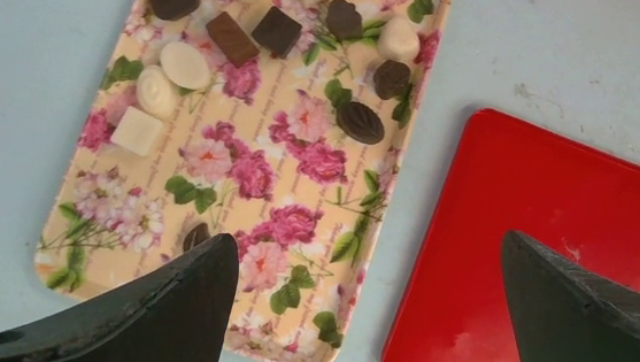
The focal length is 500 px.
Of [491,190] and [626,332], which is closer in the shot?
[626,332]

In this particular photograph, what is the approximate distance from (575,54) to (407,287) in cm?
21.3

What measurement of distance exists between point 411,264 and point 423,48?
0.511 feet

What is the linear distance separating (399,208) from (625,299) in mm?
262

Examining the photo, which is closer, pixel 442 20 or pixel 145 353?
pixel 145 353

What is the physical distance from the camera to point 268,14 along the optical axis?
1.143ft

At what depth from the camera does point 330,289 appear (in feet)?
1.12

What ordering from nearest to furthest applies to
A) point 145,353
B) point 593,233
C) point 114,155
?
point 145,353 < point 593,233 < point 114,155

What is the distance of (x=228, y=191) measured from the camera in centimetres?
35.4

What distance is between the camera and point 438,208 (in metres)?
0.34

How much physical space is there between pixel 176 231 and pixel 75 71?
0.457 ft

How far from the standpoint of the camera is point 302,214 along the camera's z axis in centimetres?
34.8

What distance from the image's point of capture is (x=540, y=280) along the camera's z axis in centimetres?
10.8

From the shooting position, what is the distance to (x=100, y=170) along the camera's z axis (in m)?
0.36

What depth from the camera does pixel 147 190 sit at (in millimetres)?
359

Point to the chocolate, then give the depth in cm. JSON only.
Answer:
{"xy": [277, 29], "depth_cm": 34.7}

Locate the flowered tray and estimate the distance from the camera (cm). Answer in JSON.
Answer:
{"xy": [131, 209], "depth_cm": 35.8}

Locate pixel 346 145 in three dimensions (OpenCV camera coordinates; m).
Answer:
(0.020, -0.025, 0.351)

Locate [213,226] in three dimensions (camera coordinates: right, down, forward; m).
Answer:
(-0.073, 0.032, 0.352)
